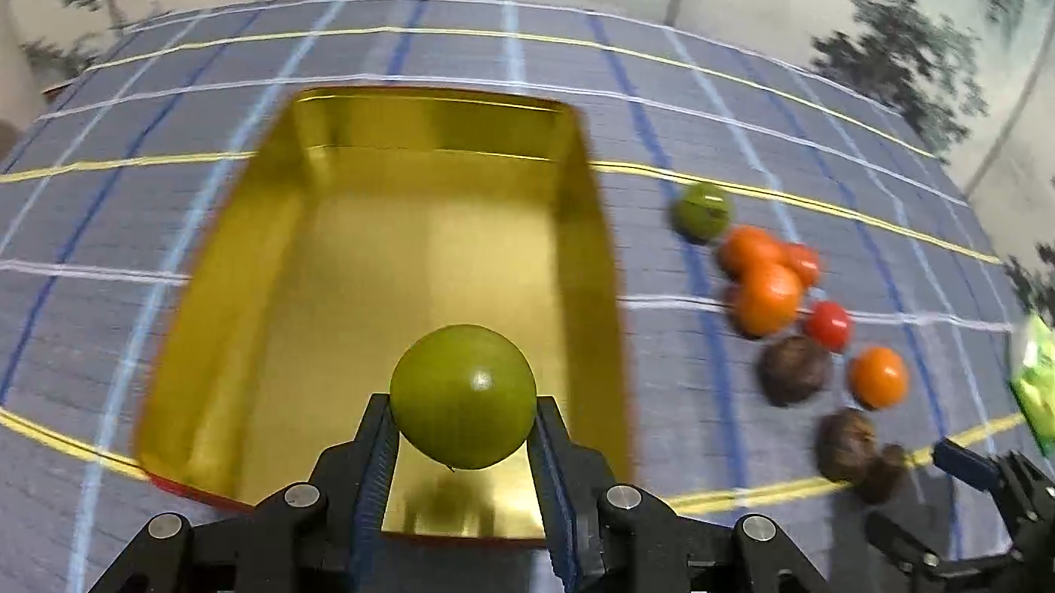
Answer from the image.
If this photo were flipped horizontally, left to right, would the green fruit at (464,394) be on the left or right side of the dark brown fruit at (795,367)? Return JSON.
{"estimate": "right"}
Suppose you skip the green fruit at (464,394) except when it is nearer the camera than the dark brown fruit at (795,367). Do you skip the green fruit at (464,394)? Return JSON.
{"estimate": "no"}
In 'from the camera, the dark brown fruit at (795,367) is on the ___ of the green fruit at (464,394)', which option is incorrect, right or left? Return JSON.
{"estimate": "left"}
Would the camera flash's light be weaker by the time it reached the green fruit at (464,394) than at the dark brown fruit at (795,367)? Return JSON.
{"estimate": "no"}
